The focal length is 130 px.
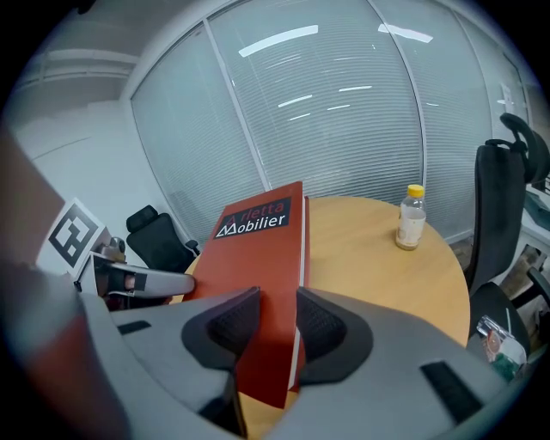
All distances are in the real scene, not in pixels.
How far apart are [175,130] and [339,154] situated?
1.187m

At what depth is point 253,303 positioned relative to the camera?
0.096 metres

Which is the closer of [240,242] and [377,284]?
[240,242]

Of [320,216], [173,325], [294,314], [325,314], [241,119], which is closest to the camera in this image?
[173,325]

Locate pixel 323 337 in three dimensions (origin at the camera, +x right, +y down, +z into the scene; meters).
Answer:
(0.030, 0.074, 0.064)

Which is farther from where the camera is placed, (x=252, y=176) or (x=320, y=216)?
(x=252, y=176)

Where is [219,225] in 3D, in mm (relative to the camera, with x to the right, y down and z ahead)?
(-92, 6, 201)

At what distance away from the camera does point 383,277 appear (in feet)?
0.777

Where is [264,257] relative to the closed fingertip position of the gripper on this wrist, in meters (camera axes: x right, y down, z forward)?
(-0.006, -0.015, 0.026)

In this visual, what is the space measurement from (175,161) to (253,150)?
0.706 meters

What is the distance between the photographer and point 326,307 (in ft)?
0.224

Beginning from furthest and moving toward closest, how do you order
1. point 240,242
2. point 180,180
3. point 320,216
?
point 180,180
point 320,216
point 240,242

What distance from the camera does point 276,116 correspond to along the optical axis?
0.627 metres

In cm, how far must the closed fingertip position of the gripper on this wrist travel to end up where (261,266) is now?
2.5

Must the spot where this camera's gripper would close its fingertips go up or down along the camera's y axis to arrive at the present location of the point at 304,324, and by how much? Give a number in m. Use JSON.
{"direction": "down", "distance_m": 0.028}

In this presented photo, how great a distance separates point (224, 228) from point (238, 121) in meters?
0.808

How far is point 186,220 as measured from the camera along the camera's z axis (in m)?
1.153

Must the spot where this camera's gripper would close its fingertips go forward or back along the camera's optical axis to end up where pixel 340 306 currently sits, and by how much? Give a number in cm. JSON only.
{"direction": "back", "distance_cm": 4.2}

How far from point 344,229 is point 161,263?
1499 millimetres

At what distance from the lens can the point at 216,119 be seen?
668 mm

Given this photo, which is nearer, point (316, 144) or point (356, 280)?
point (356, 280)

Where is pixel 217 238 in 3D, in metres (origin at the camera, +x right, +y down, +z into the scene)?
(-0.086, 0.025, 0.180)

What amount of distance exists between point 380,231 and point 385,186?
558mm

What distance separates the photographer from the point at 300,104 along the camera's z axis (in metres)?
0.569

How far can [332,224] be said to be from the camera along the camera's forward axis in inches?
19.29

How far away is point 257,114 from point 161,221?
49.69 inches

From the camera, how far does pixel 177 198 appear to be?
104.1 centimetres
